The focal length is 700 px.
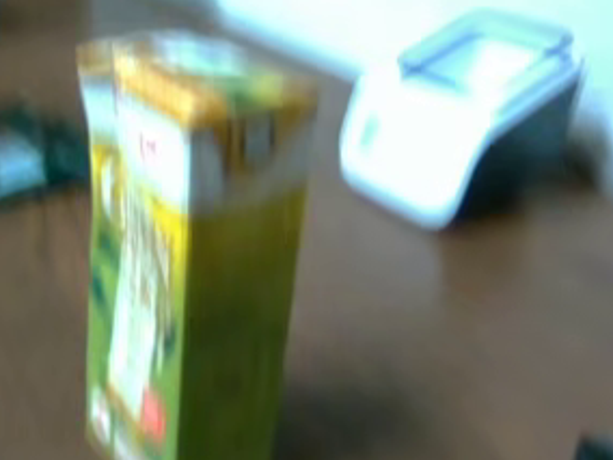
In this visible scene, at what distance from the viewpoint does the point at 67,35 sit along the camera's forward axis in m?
0.665

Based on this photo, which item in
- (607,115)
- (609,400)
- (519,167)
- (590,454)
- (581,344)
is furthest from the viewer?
(607,115)

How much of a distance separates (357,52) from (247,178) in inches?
19.54

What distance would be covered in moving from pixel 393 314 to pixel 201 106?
0.198m

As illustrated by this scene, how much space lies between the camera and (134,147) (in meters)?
0.165

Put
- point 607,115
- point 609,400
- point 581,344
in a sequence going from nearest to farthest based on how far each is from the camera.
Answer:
point 609,400 < point 581,344 < point 607,115

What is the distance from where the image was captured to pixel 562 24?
1.586ft

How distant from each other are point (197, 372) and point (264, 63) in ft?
1.635

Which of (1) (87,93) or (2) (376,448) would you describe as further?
(2) (376,448)

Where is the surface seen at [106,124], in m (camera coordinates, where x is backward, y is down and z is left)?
(-0.175, -0.027, 0.051)

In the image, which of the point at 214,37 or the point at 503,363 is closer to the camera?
the point at 503,363

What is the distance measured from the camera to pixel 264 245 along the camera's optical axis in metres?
0.175

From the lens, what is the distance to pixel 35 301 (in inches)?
11.70

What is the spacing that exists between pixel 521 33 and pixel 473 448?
27.3cm

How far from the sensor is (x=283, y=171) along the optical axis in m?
0.169

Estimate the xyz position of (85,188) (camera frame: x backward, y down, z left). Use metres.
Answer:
(-0.392, -0.024, 0.128)

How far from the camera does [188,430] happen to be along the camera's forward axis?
18.8 cm

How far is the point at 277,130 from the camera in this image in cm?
16.2

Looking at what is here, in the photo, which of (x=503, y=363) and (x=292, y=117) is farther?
(x=503, y=363)

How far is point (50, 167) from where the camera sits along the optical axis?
0.386 meters

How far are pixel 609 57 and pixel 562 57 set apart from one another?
6.9 centimetres

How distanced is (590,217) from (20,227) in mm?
328

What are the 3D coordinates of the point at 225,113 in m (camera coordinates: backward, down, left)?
(-0.151, -0.025, 0.018)
